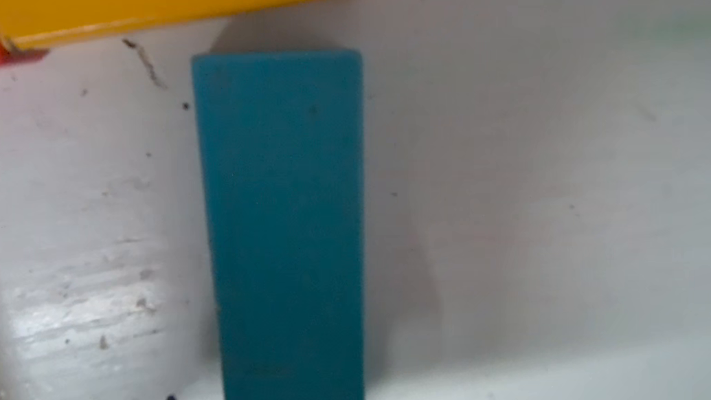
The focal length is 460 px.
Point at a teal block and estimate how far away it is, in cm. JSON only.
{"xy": [281, 262], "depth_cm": 8.6}
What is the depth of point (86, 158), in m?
0.093
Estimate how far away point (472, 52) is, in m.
0.096
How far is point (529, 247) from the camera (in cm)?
10.9
